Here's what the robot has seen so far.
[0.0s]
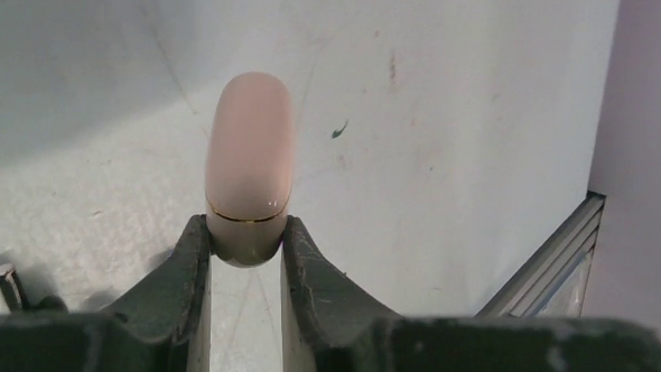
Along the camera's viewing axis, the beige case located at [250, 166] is 11.5 centimeters out.
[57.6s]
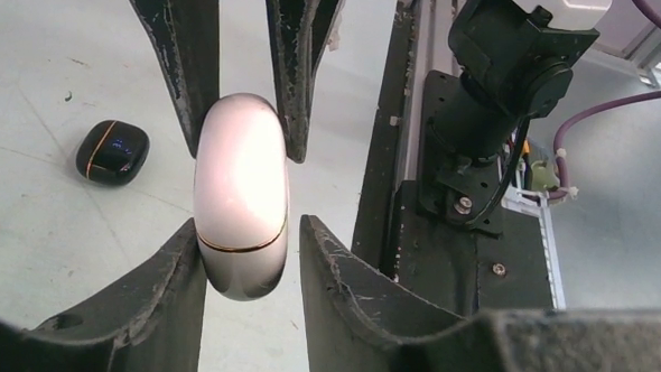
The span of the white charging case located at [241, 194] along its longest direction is 5.2 centimeters.
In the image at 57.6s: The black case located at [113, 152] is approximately 4.4 centimeters in width.
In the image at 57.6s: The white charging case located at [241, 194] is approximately 2.2 centimeters in width.
